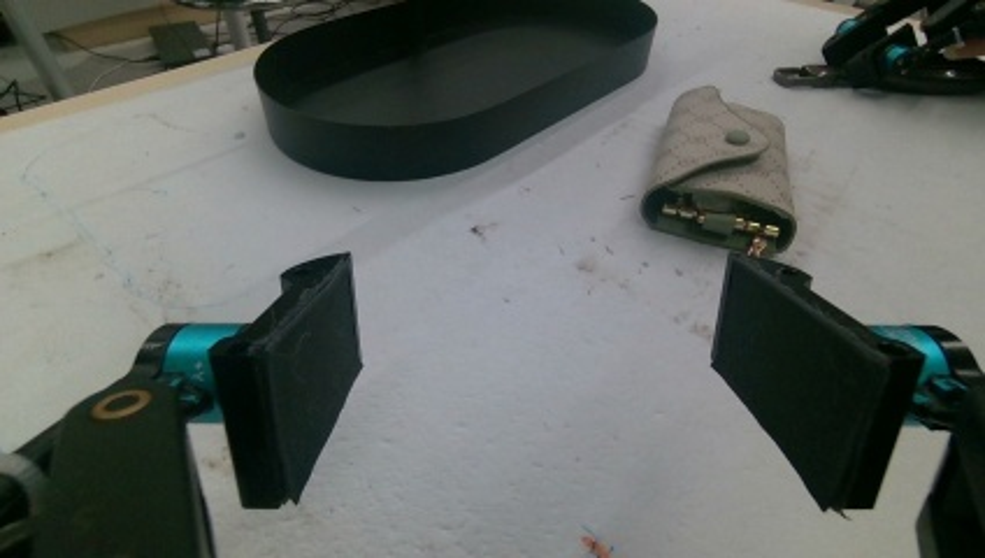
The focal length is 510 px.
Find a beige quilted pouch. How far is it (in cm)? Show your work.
Pixel: (716, 201)
Edge pixels: (660, 151), (789, 189)
Size in pixels = √((789 - 660)² + (189 - 151)²) = 134 px
Real size ≈ 5.8 cm
Depth = focal length × real size / size in pixels = 510 × 5.8 / 134 = 22.1 cm
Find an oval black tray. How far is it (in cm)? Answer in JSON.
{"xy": [407, 87], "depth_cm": 32.9}
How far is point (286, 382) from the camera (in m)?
0.073
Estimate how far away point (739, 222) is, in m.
0.215
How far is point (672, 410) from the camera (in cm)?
16.4
